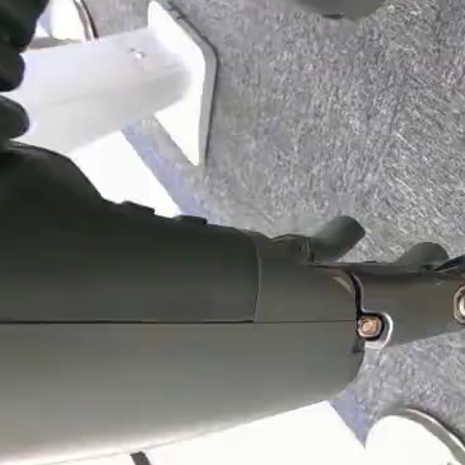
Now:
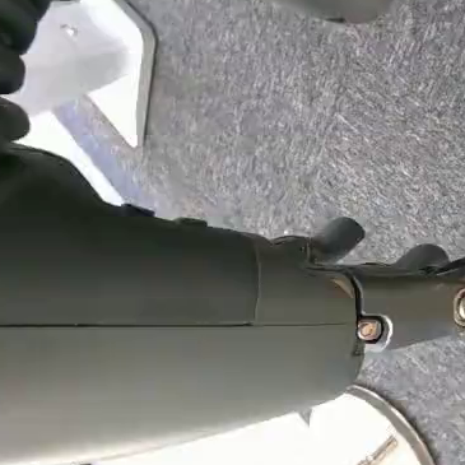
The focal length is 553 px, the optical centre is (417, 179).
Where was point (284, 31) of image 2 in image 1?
[341, 49]
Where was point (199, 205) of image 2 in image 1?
[258, 223]
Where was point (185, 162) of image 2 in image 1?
[244, 180]
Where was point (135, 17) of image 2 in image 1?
[198, 39]
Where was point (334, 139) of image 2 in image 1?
[391, 157]
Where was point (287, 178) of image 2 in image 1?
[344, 197]
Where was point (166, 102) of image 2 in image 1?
[226, 122]
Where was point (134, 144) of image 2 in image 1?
[196, 162]
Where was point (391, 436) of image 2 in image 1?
[450, 463]
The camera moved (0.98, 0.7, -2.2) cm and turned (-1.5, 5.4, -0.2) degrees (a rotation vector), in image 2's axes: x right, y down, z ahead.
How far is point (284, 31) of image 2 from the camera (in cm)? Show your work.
In image 1: (341, 49)
Lens distortion: small
With the camera's turn undone = (341, 49) rotated by (1.5, -5.4, 0.2) degrees = (287, 31)
Disparity in x = 287 − 284 = 3 px, too small to triangulate
Depth ≈ 82.9 cm
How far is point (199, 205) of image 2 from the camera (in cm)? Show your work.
In image 1: (258, 223)
Lens distortion: small
With the camera's turn undone = (258, 223) rotated by (1.5, -5.4, 0.2) degrees = (200, 209)
Disparity in y = 209 − 205 = 4 px, too small to triangulate
Depth ≈ 111.8 cm
